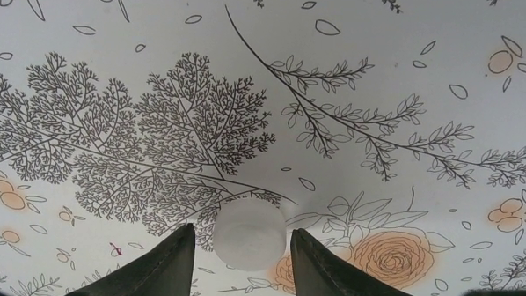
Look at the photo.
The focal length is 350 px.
<question>Find: distance between gripper tips and the small round white plastic cap.</question>
<answer>Around 0.8 cm, I'd say.</answer>
